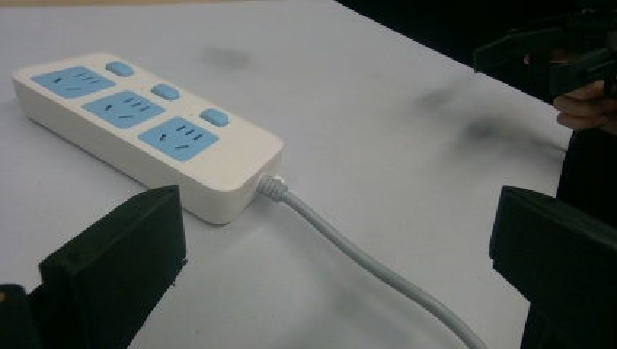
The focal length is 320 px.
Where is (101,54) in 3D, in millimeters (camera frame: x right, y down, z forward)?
(-159, -92, 239)

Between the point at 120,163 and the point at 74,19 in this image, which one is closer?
the point at 120,163

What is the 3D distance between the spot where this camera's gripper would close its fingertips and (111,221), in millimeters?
70

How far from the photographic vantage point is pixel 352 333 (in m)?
0.158

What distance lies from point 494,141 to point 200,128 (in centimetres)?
32.4

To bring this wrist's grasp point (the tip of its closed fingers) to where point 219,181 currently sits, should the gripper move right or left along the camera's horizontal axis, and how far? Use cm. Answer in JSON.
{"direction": "left", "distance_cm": 5.8}

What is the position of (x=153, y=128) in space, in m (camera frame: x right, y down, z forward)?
(-0.093, -0.028, 0.189)

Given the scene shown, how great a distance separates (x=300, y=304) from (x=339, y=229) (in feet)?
0.198

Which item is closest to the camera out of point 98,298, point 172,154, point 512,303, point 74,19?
point 98,298

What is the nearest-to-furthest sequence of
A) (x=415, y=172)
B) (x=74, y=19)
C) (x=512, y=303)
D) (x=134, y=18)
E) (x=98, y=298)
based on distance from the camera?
(x=98, y=298)
(x=512, y=303)
(x=415, y=172)
(x=74, y=19)
(x=134, y=18)

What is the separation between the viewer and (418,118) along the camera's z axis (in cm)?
35.5

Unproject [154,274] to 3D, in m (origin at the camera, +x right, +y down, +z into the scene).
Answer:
(-0.036, 0.023, 0.073)

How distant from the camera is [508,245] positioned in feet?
0.260

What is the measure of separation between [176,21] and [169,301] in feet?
1.155

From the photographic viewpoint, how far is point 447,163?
0.987ft

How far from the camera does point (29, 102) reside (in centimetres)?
19.6

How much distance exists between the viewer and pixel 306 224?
203mm

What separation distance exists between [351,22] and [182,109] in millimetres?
442

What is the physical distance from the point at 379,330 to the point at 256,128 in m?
0.145

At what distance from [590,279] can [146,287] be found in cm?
9.2

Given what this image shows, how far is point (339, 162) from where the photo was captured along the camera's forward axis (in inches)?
10.25

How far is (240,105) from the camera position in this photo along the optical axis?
28.5cm

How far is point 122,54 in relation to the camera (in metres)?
0.297

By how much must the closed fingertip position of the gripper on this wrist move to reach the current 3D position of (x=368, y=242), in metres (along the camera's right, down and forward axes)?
(0.030, 0.036, 0.092)

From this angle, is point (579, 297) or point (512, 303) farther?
point (512, 303)

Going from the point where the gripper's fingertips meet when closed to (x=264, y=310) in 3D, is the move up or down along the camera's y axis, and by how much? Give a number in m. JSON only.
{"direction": "down", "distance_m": 0.060}

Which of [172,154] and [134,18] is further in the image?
[134,18]
